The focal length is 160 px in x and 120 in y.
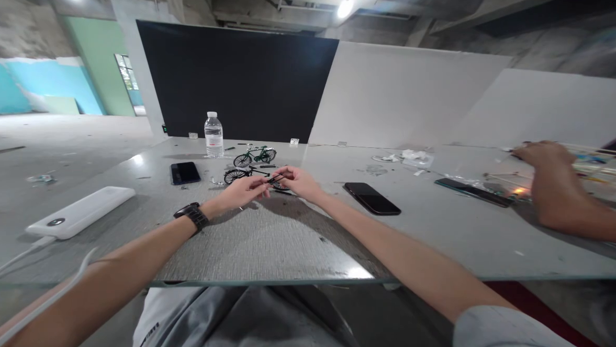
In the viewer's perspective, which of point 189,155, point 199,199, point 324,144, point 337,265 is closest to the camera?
point 337,265

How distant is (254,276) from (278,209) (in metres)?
0.171

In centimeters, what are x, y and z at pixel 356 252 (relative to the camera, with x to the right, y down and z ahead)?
(7.8, 18.4, 33.4)

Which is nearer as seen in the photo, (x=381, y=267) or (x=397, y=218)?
(x=381, y=267)

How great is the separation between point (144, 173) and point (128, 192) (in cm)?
15.1

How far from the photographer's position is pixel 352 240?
356 mm

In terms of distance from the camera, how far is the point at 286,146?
89.1 cm

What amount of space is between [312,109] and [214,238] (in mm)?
847

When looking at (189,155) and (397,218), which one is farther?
(189,155)

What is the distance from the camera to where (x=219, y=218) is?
0.312 m

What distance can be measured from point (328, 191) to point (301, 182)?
0.159 metres

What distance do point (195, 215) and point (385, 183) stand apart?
60.5 cm

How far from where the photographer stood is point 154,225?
0.846 ft

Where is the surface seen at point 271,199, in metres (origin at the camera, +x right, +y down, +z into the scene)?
(-0.094, 0.089, 0.411)

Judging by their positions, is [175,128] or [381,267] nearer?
[381,267]

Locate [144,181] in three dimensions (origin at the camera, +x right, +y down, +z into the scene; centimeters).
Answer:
(-45.1, 3.5, 35.6)

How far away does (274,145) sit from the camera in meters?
0.876

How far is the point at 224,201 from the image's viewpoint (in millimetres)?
287

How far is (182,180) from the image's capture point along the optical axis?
1.297 feet

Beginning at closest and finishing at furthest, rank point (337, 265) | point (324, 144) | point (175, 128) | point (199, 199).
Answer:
point (337, 265) → point (199, 199) → point (175, 128) → point (324, 144)

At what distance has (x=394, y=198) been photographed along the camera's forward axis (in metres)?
0.564

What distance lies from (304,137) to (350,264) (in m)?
0.791

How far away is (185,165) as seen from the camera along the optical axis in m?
0.461
